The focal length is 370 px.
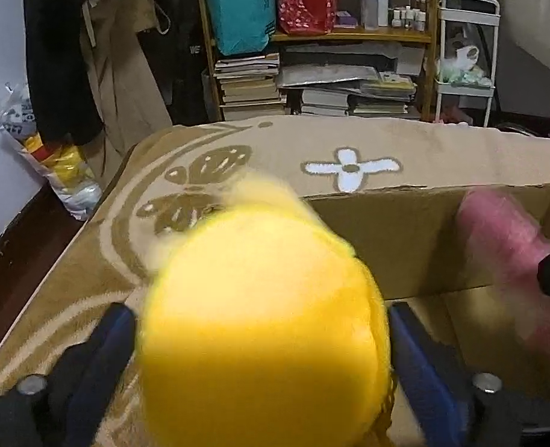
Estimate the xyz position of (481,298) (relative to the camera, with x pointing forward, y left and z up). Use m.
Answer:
(0.270, -0.170, -0.063)

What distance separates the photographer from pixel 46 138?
87.1 centimetres

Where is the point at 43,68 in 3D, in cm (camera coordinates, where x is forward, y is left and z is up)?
(75.6, 59.2, 39.4)

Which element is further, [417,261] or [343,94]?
[343,94]

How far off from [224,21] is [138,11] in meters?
0.253

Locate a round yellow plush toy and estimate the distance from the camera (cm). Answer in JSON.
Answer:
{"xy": [265, 358], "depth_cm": 8.9}

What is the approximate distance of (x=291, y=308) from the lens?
94 millimetres

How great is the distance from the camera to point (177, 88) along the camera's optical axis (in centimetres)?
108.3

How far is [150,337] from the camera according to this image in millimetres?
92

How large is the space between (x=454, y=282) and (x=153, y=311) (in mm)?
244

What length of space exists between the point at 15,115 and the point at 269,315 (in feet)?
3.474

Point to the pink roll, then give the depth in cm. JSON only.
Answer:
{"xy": [512, 261], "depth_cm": 16.6}

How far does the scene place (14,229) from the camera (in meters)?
0.968

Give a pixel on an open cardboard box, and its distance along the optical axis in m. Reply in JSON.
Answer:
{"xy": [397, 237], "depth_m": 0.227}

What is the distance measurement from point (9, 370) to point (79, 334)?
0.263ft

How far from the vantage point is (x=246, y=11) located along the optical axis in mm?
889

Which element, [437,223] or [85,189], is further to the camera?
[85,189]

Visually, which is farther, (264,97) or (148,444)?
(264,97)

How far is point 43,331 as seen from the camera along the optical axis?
0.931 ft

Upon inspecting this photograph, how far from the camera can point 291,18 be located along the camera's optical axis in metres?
0.943
